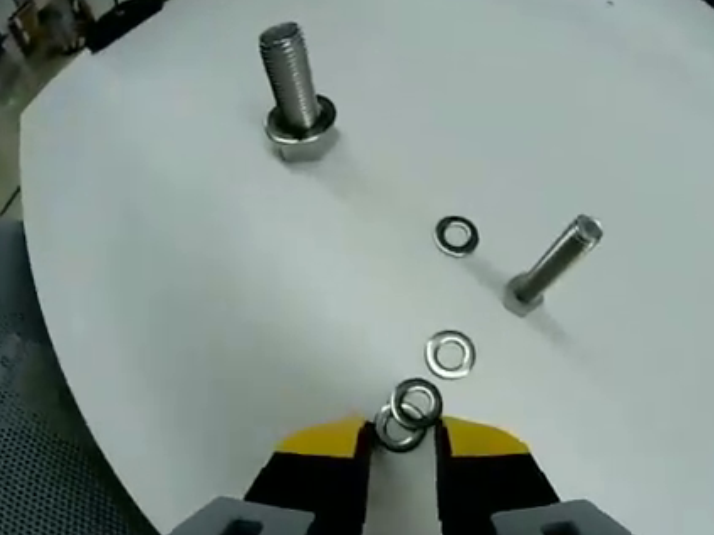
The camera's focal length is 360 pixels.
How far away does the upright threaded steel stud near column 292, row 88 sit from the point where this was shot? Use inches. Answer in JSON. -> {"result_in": 5.5}
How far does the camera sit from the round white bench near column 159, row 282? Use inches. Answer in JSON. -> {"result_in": 6.0}
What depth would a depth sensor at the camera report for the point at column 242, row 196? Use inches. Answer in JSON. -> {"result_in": 6.5}
